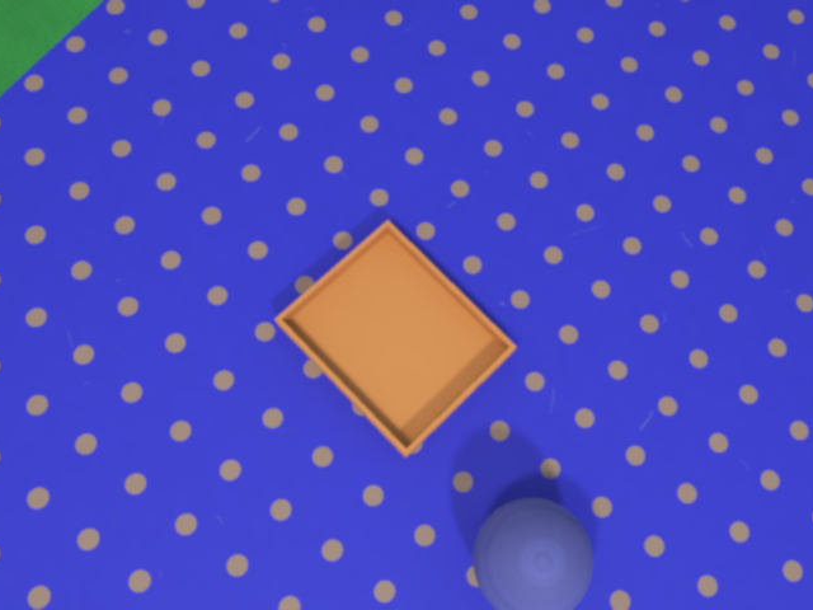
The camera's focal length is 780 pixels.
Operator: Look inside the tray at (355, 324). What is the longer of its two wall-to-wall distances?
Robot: roughly 2.6 inches
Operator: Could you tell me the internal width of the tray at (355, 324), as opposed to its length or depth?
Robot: roughly 2.1 inches
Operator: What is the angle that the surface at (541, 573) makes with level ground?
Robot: roughly 9 degrees
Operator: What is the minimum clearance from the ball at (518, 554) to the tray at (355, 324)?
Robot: roughly 1.4 inches
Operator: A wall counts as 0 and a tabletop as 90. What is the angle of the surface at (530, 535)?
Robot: roughly 65 degrees
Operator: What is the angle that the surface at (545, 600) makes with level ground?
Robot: roughly 36 degrees
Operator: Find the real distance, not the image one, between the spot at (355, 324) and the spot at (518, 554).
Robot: roughly 4.2 inches
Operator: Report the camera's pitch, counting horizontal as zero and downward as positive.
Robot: roughly 74 degrees
